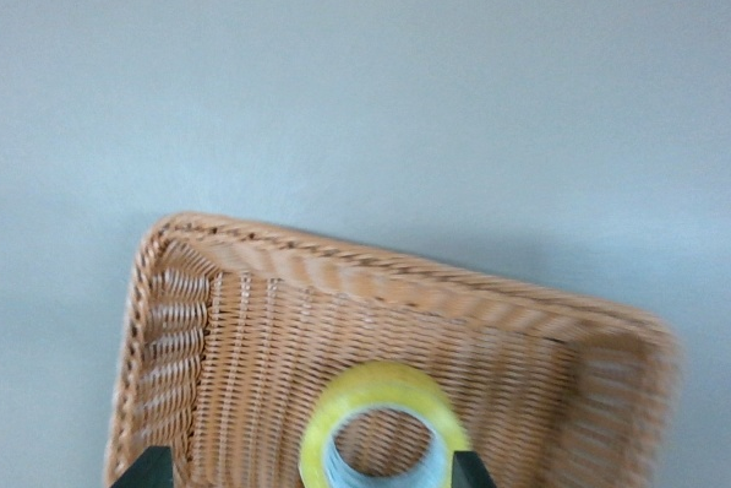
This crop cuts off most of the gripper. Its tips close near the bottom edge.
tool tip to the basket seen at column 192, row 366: 22 centimeters
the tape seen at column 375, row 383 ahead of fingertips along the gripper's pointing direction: 15 centimeters
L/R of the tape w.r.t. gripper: Right
